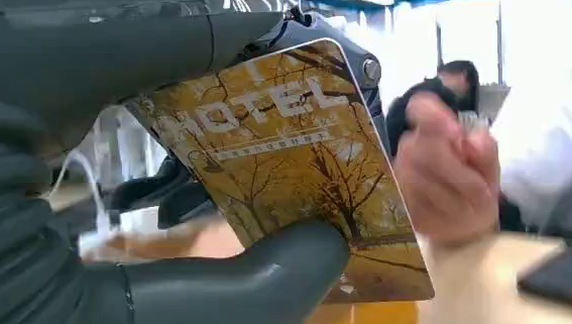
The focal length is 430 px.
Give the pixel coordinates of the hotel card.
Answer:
(290,166)

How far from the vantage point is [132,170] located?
117.7 centimetres

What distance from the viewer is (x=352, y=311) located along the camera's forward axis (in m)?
0.242

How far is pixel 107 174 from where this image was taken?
123.4cm

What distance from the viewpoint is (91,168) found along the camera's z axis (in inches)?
48.87

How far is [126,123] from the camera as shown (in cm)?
116.7
